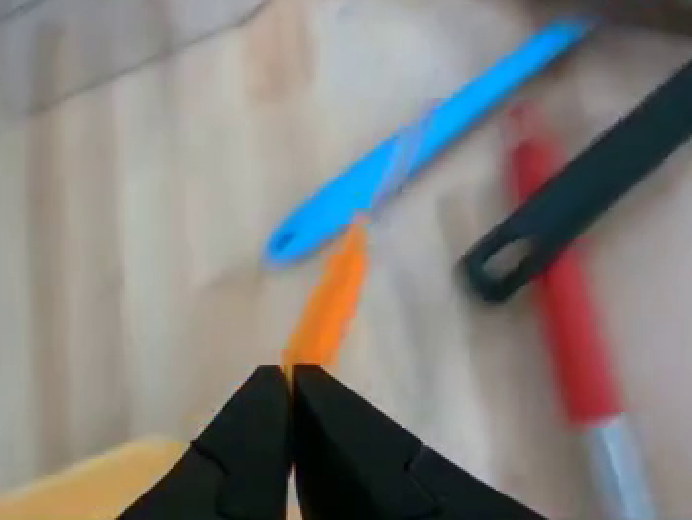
Input: Answer this for the image: point (538, 495) closer to the camera than point (49, 53)?
Output: yep
Input: depth of point (489, 75)
Report lengths in m.
Output: 0.287 m
Input: Depth comparison between point (489, 432) and point (244, 83): which is farther?
Output: point (244, 83)
Input: Quick one: depth of point (63, 283)? Report lengths in m.
Output: 0.366 m
Input: In this picture, how far from the camera is point (257, 175)? Report lengths in m.
Output: 0.333 m
